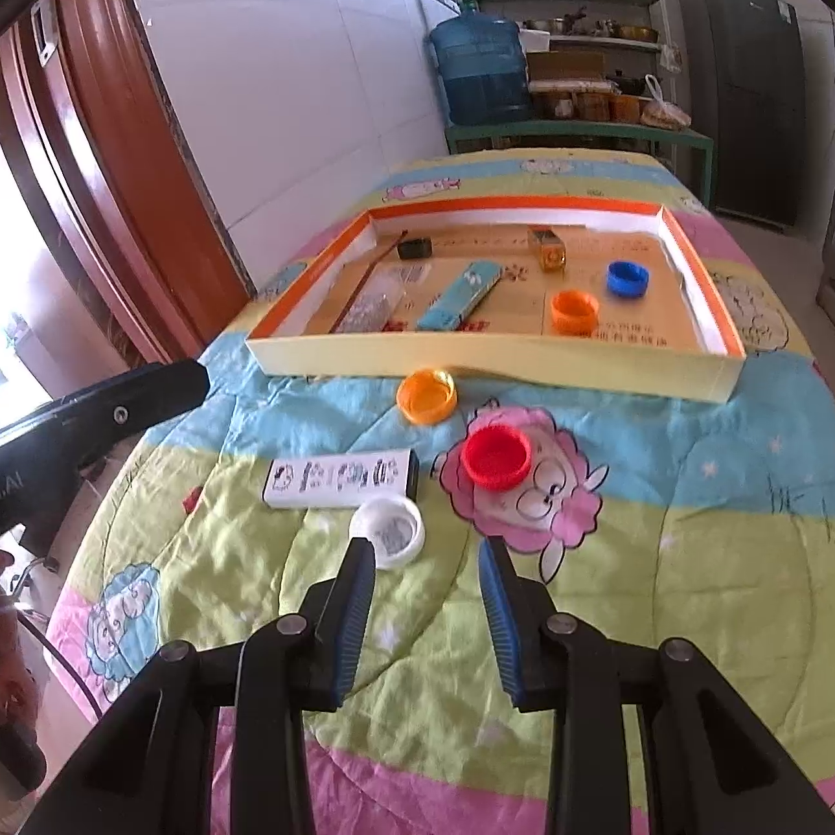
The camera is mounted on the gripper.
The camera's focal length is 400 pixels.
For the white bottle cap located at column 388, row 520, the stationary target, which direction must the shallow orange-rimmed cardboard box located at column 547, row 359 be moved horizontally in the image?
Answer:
left
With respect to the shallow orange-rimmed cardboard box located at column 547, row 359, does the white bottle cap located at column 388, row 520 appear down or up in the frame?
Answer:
down
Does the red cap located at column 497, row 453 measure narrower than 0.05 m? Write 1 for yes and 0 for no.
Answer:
1
